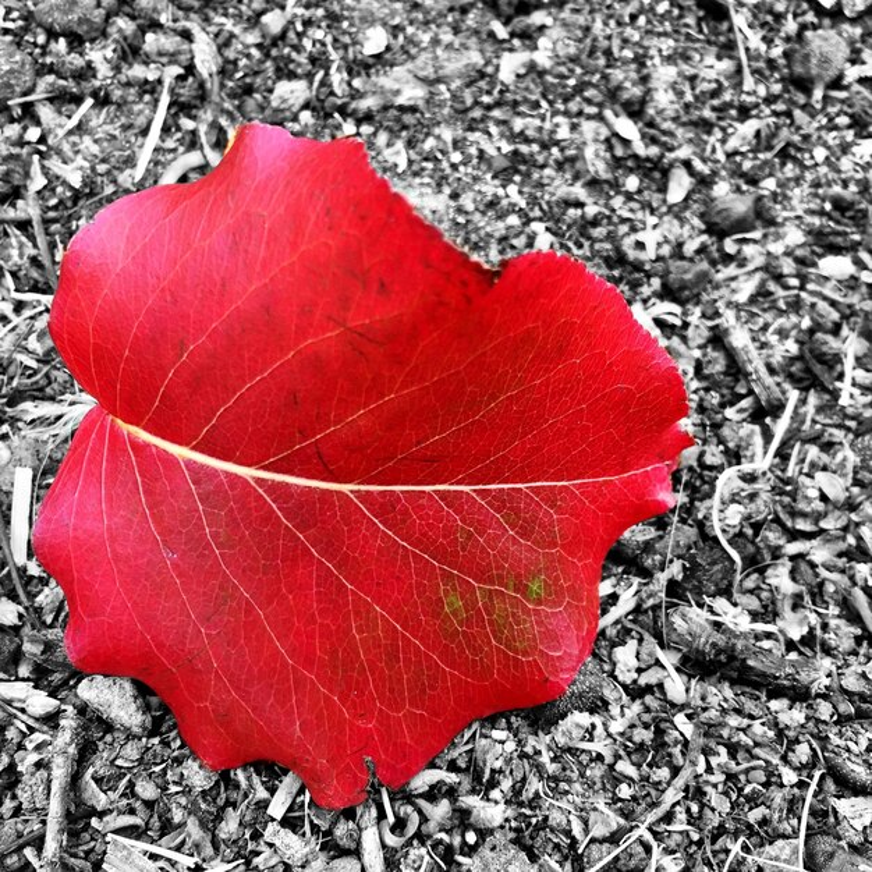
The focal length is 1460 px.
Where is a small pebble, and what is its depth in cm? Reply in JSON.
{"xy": [116, 702], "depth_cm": 16.3}
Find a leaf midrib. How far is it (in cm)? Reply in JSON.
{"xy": [354, 486], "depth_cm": 14.9}
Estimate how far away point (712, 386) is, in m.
0.185
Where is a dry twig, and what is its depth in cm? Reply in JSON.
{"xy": [748, 468], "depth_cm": 18.1}
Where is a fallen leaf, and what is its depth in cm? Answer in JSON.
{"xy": [340, 465], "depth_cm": 14.8}
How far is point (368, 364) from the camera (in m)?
0.142
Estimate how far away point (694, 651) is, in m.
0.171
